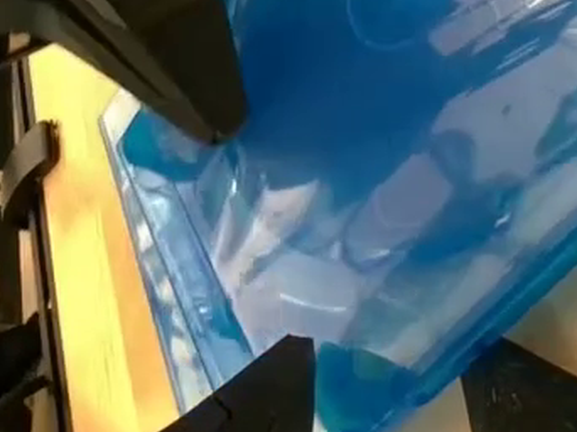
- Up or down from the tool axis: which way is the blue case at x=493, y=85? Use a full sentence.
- For pointing at the blue case at x=493, y=85, the required vertical shift in the gripper frame is up.
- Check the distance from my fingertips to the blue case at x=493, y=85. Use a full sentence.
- The Euclidean distance from the gripper fingertips to the blue case at x=493, y=85 is 2.4 in.
